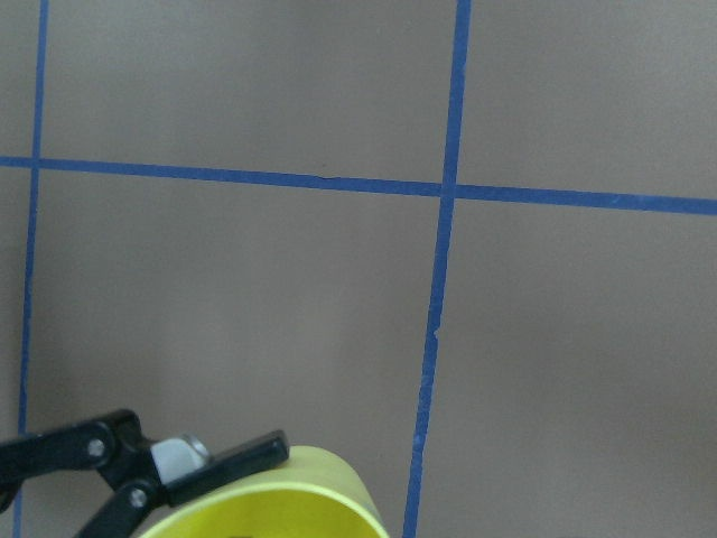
which is deeper the point at (x=334, y=315) or the point at (x=19, y=346)
point at (x=19, y=346)
which is deeper the point at (x=94, y=499) or the point at (x=298, y=306)
point at (x=94, y=499)
Distance of the point at (x=84, y=262) from camera < 110 cm? Return a boolean.
true
